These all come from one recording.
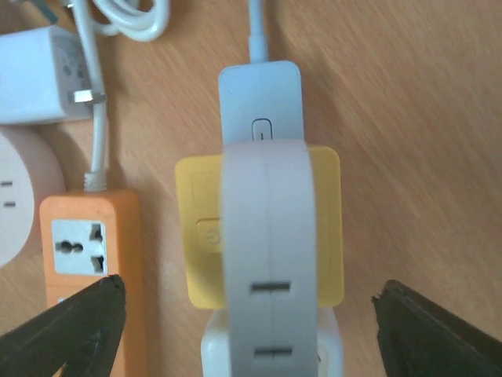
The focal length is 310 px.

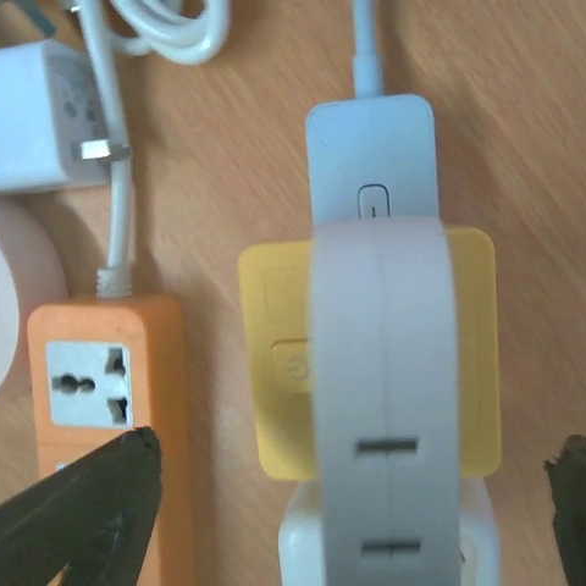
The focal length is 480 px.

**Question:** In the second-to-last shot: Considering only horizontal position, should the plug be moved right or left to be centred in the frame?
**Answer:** right

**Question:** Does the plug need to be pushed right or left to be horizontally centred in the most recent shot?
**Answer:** right

